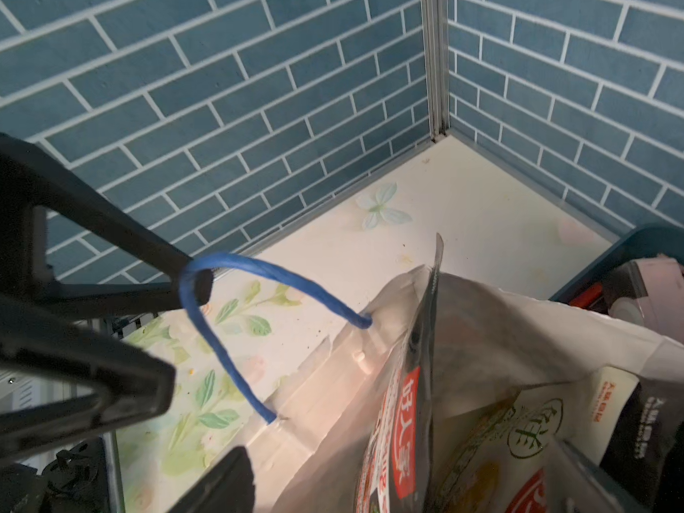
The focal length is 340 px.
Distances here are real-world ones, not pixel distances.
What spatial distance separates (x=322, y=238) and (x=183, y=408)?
1.027 feet

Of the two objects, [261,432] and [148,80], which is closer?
[261,432]

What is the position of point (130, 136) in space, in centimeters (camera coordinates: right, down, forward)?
(-27.4, -14.8, 49.9)

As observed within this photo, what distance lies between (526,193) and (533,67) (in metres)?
0.185

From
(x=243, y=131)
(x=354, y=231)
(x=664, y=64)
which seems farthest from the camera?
(x=354, y=231)

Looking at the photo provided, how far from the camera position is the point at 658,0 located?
11.76 inches

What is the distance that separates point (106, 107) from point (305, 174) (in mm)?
291

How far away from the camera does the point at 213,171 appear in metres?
0.575

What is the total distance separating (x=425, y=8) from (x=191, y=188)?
1.566 ft

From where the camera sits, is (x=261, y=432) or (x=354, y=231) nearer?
(x=261, y=432)

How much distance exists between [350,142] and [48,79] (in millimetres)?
410

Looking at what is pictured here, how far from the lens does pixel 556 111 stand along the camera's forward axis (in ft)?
1.511

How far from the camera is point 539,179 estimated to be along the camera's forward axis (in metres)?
0.550

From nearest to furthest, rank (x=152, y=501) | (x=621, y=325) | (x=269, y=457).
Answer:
(x=621, y=325) < (x=269, y=457) < (x=152, y=501)

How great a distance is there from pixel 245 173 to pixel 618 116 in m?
0.553

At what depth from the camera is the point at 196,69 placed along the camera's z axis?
19.19 inches

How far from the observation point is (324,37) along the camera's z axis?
0.533 m

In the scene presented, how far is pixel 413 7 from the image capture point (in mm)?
565

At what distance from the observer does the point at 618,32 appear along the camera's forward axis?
0.343 meters

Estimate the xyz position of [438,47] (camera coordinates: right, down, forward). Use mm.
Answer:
(180, -355, 601)

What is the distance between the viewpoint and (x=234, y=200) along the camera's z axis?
62.0cm

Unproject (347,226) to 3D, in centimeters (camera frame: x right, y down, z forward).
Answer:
(1.6, -4.9, 61.9)

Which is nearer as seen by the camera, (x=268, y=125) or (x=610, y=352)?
(x=610, y=352)
